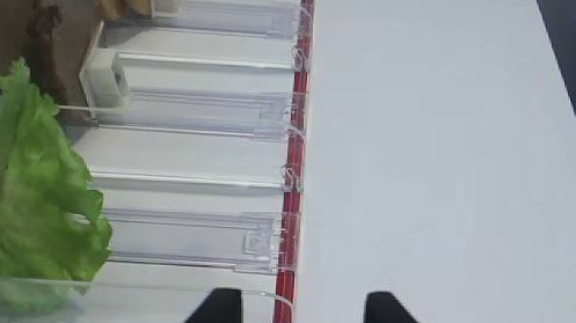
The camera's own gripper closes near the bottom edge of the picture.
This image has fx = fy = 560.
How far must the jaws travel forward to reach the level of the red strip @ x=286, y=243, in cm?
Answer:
I'd say 20.1 cm.
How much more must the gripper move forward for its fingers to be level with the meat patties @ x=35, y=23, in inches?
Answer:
The meat patties @ x=35, y=23 is 8.9 in ahead.
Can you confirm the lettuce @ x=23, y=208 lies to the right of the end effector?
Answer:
No
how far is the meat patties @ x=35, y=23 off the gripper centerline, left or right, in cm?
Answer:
15.0 cm left or so.
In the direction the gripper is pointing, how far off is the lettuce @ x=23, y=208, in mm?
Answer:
About 149 mm along the axis.
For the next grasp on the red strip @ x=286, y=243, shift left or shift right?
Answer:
For the red strip @ x=286, y=243, it's left.
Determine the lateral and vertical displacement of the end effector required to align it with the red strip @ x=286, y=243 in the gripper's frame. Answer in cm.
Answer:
Shift 1.2 cm left and 7.9 cm down.
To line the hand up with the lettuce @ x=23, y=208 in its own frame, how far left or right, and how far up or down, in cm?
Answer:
It's 13.6 cm left and 3.5 cm down in the gripper's frame.
